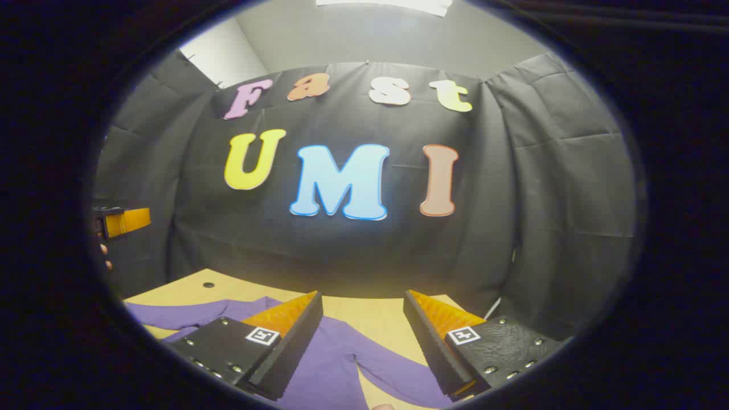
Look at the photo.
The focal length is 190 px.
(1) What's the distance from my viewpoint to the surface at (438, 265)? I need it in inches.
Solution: 25.5 in.
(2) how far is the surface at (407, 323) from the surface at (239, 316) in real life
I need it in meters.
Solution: 0.531 m.
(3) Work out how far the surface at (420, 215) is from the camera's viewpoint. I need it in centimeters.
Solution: 63.4 cm.
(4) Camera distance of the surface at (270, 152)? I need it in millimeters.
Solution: 658 mm.
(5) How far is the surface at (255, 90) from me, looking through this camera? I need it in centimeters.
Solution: 70.8 cm.
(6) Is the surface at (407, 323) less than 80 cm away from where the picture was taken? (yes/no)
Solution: Yes.
